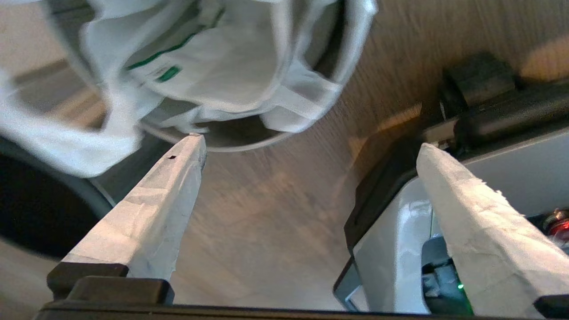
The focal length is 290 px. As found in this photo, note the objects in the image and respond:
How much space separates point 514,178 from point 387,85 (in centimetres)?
27.9

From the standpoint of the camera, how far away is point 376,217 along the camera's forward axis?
342mm

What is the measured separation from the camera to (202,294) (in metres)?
0.99

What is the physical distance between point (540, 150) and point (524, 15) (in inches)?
12.05

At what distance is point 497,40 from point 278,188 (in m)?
0.48

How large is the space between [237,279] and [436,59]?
799mm

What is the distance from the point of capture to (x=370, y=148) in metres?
0.57

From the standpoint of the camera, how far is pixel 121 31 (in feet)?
0.68

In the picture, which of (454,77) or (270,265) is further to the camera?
(270,265)

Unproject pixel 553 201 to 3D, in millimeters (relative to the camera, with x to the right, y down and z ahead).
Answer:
(268, 35, 284)

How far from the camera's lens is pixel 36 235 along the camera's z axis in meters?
0.39

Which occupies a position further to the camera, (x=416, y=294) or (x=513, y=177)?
(x=416, y=294)

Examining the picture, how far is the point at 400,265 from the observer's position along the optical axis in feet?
1.20

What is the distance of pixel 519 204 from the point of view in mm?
291

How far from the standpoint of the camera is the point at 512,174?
0.27m

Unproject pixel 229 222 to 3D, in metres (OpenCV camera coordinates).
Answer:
(-0.140, 0.146, 0.747)

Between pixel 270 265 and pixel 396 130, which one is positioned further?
pixel 270 265
